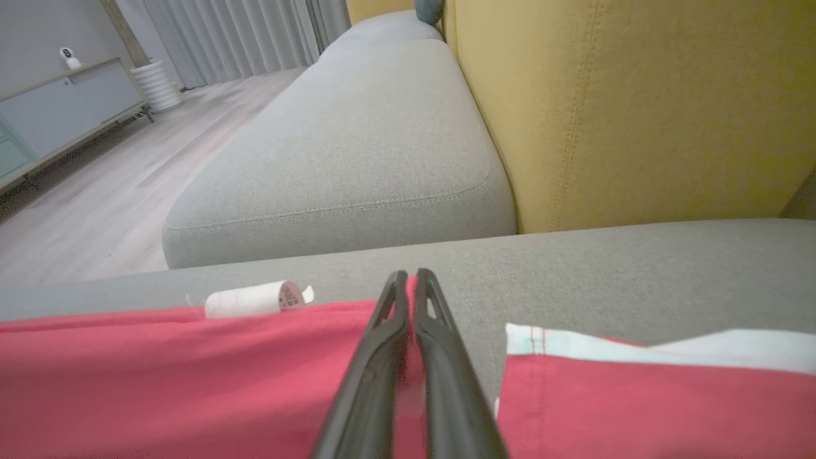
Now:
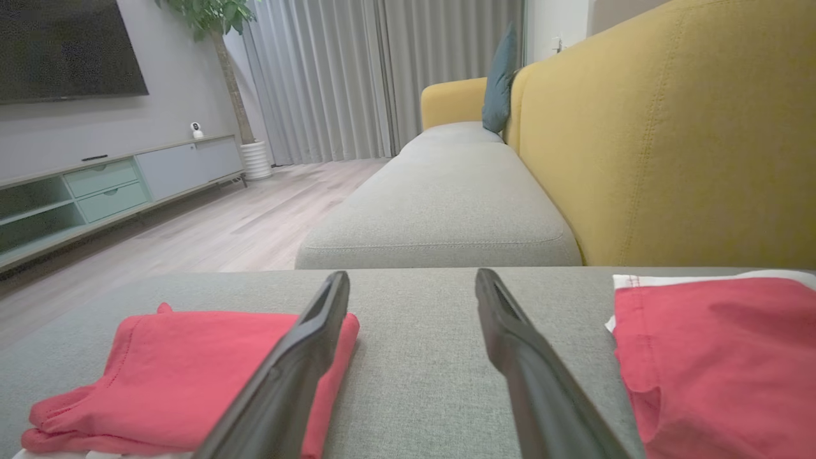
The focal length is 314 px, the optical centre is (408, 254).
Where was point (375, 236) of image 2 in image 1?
[251, 205]
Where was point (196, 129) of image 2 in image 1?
[69, 56]
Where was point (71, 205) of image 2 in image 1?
out of view
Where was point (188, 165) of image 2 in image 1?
[68, 106]
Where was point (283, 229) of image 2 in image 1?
[196, 174]
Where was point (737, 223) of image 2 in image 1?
[703, 159]
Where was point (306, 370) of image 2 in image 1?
on the gripper
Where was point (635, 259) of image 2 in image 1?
[572, 211]
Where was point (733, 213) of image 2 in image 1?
[700, 146]
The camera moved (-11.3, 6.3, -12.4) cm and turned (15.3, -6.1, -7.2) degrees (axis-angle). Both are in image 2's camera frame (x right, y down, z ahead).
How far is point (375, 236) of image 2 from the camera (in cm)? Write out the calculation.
Match in image 1: (251, 205)
Lens distortion: small
Without the rotation = (251, 205) rotated by (-15.3, 6.1, 7.2) degrees = (294, 273)
Shift in x = 294 − 375 = -81 px
Pixels from centre = 294 − 408 = -114 px
Depth = (focal length × move right − pixels from centre × move ahead) ÷ shift = (314 × (-11.3) − (-114) × (-12.4)) ÷ (-81) = (-3548.2 − 1413.6) ÷ (-81) = -4961.8 ÷ (-81) = 61.3 cm
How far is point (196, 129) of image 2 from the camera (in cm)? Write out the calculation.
Match in image 1: (69, 56)
Lens distortion: too large to triangulate
Depth by eye ≈ 276.2 cm
